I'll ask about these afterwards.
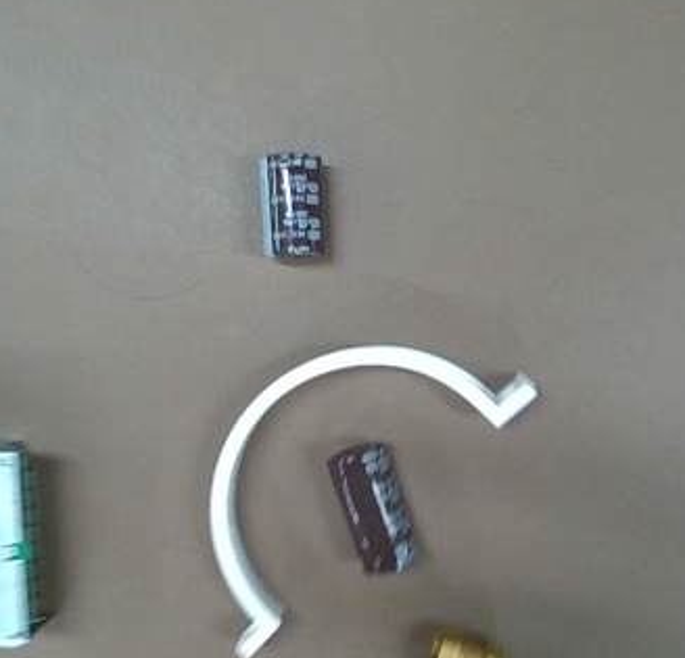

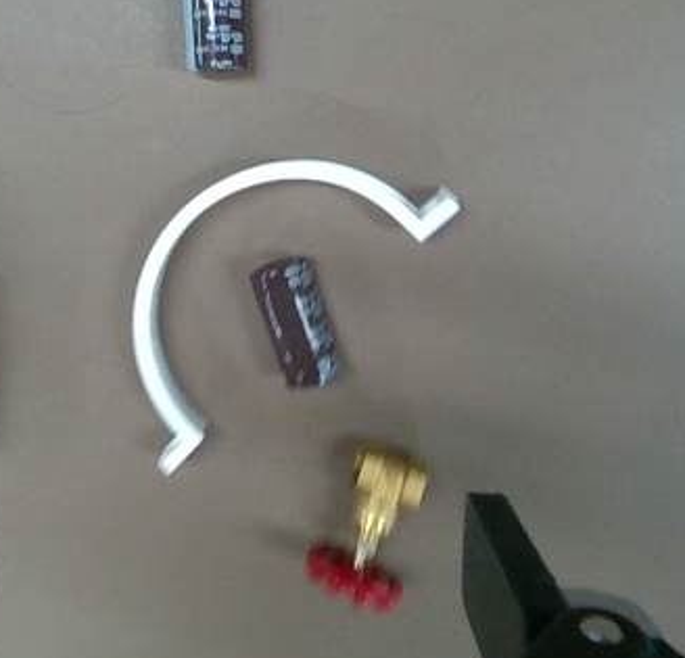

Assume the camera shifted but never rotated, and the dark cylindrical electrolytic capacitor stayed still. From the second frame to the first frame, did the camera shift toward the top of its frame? yes
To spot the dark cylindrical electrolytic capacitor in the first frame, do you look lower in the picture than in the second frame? yes
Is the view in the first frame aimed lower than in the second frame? no
